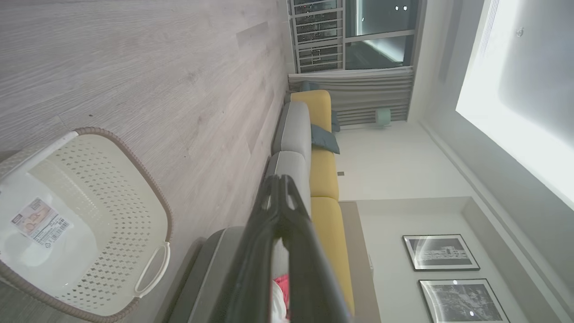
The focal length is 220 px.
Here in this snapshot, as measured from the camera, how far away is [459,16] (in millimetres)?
3141

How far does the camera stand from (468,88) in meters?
3.06

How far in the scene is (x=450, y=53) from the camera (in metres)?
3.37

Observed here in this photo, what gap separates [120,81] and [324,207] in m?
2.04

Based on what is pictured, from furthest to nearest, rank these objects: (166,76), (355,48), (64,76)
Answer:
(355,48) → (166,76) → (64,76)

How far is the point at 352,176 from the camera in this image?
3146mm

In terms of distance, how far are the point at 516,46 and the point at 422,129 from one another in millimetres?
1746

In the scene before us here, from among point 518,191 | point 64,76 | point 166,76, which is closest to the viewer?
point 64,76

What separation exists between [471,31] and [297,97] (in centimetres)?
263.2

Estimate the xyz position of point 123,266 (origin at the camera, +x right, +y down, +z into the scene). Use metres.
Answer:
(-0.335, 0.232, 0.441)

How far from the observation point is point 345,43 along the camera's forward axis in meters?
4.05

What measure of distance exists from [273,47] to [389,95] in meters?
2.50

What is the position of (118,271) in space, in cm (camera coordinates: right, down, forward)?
(-33.8, 23.8, 43.2)

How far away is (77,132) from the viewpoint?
1.066 ft

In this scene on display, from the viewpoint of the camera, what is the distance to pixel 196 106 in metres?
0.93

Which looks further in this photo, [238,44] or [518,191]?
[518,191]

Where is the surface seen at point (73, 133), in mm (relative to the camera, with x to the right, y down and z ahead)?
(-313, -31, 314)

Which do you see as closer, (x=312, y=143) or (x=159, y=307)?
(x=159, y=307)

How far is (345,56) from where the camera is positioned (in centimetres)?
418.7

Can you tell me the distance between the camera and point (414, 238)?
2559mm

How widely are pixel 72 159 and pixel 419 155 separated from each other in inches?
153.44

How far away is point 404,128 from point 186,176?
424.1cm

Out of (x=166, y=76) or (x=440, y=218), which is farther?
(x=440, y=218)
